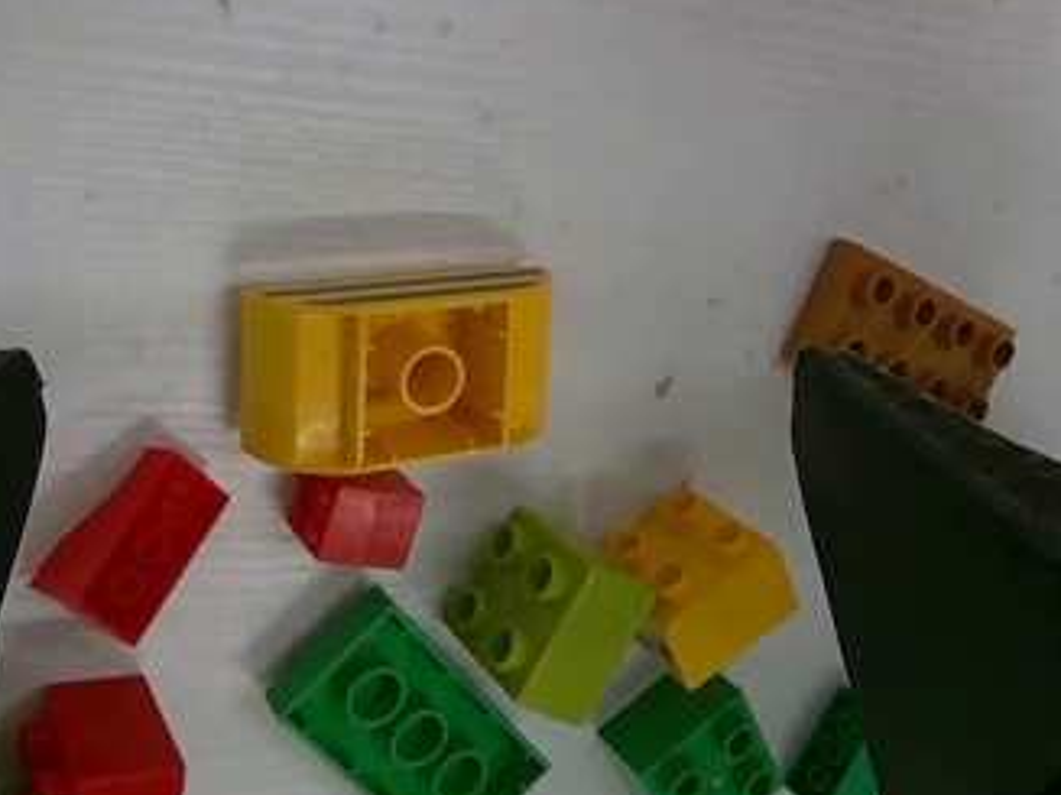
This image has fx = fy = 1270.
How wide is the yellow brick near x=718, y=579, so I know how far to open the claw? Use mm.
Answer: Somewhere near 28 mm.
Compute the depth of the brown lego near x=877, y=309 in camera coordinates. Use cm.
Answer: I'd estimate 29.7 cm.
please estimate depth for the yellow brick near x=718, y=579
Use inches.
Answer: 10.6 in from the camera.
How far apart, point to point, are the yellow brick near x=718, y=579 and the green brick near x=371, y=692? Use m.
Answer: ~0.077 m
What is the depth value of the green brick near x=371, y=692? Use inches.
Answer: Somewhere near 10.3 in.
